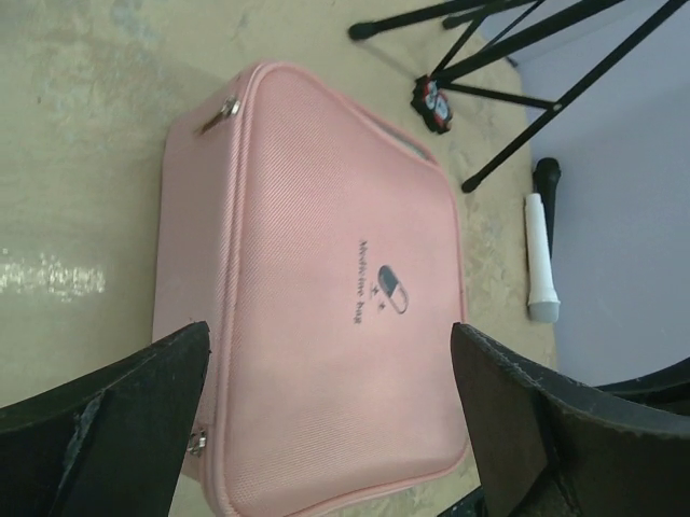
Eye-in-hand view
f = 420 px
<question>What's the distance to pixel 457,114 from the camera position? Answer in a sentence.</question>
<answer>Pixel 457,114 sits 62.0 centimetres from the camera.</answer>
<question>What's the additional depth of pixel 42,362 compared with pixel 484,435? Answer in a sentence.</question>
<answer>The additional distance from the camera to pixel 42,362, beyond pixel 484,435, is 10.7 centimetres.</answer>
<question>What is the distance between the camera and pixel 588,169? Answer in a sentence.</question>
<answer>From where the picture was taken, pixel 588,169 is about 78.8 centimetres away.</answer>
